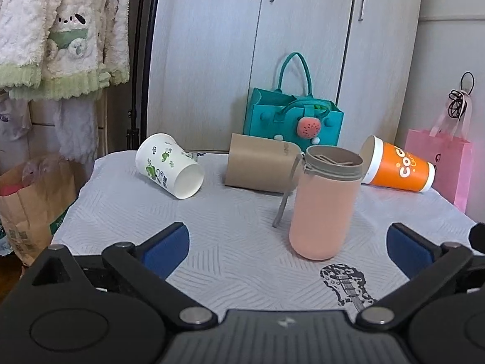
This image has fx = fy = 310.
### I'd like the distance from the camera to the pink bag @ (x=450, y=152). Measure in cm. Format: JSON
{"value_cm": 93.5}

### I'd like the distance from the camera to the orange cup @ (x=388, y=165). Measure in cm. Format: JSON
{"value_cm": 50.4}

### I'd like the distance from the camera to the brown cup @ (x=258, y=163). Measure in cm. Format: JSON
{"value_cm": 41.3}

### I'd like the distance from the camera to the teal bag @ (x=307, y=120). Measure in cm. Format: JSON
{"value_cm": 90.3}

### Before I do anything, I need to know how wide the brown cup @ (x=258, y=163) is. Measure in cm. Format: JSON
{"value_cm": 8.6}

